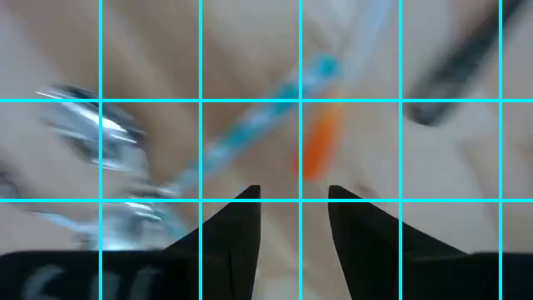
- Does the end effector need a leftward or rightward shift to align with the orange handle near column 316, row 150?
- For the orange handle near column 316, row 150, it's right.
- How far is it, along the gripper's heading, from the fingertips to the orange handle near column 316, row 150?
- Around 0.040m to go.
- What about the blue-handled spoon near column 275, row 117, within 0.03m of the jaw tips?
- No
